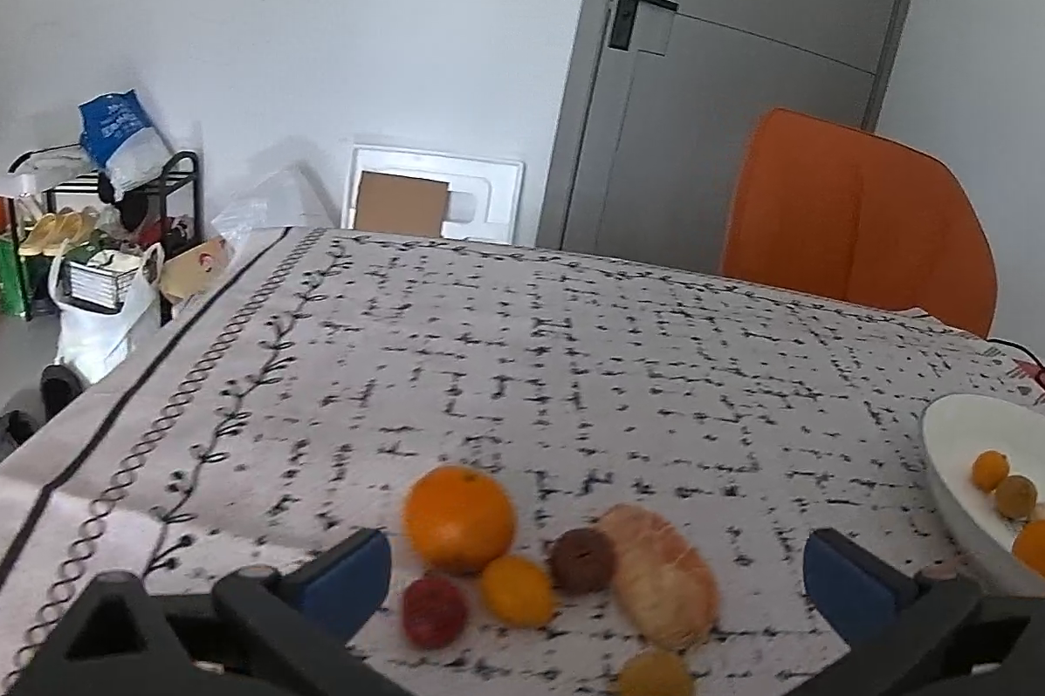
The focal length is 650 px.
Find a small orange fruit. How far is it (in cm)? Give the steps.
Location: (518, 589)
Edges: (489, 563), (547, 622)
Apparent size = sqrt((547 - 489)^2 + (622 - 563)^2) = 83 px
Actual size ≈ 3.0 cm
Depth = focal length * actual size / apparent size = 650 * 3.0 / 83 = 23.5 cm
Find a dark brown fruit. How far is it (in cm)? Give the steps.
Location: (583, 560)
Edges: (574, 528), (588, 594)
Apparent size = sqrt((588 - 574)^2 + (594 - 528)^2) = 67 px
Actual size ≈ 2.6 cm
Depth = focal length * actual size / apparent size = 650 * 2.6 / 67 = 25.2 cm
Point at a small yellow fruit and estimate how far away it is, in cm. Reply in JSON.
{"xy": [656, 680], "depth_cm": 19.2}
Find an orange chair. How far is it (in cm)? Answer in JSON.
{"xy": [856, 227], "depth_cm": 86.3}
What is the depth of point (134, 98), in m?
1.370
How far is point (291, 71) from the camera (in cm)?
145.4
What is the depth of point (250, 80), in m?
1.447
